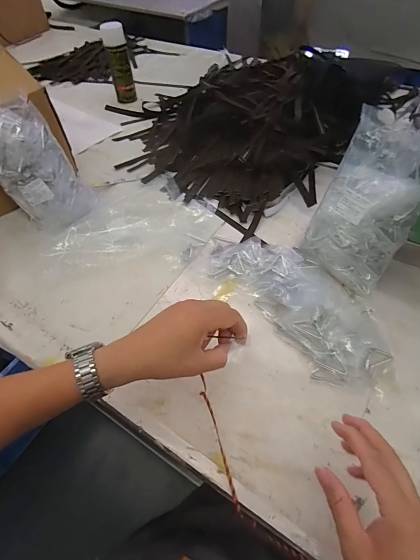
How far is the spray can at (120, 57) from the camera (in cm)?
94.8
